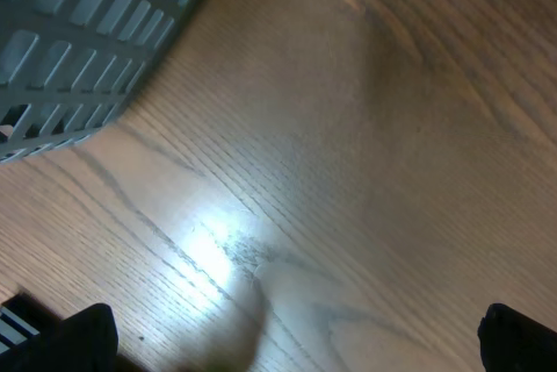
depth reading for the grey slatted basket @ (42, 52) = 6.5 inches.
claw alignment to the grey slatted basket = 4.4 inches left; 2.2 inches up.
